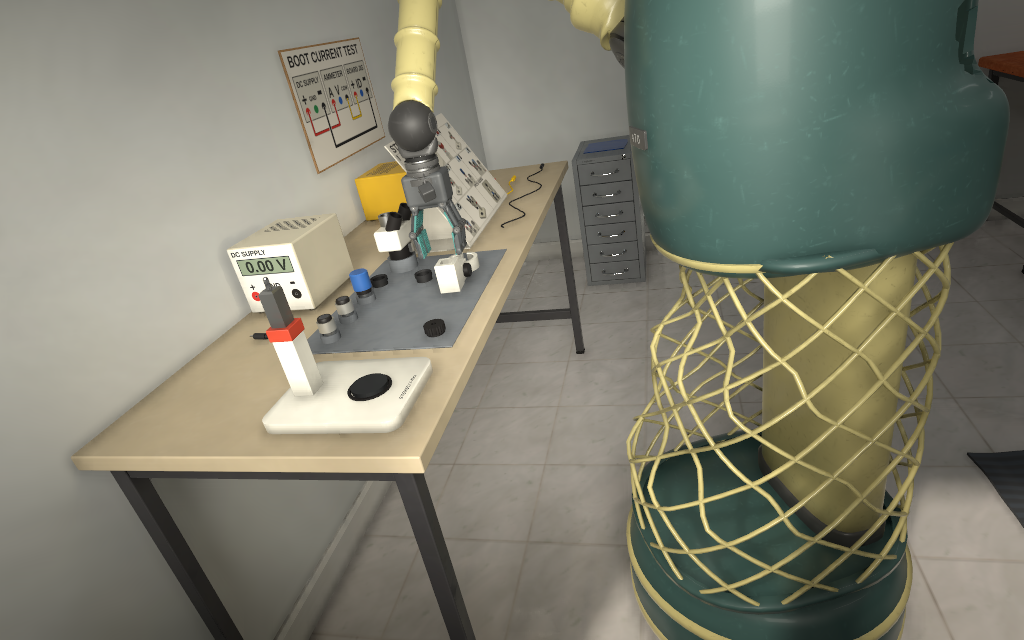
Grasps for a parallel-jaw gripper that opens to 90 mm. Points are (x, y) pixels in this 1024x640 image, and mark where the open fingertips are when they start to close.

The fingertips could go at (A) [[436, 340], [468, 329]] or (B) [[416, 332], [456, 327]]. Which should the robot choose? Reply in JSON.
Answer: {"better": "B", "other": "misses"}

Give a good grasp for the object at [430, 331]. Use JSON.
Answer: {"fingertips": [[419, 335], [451, 327]]}

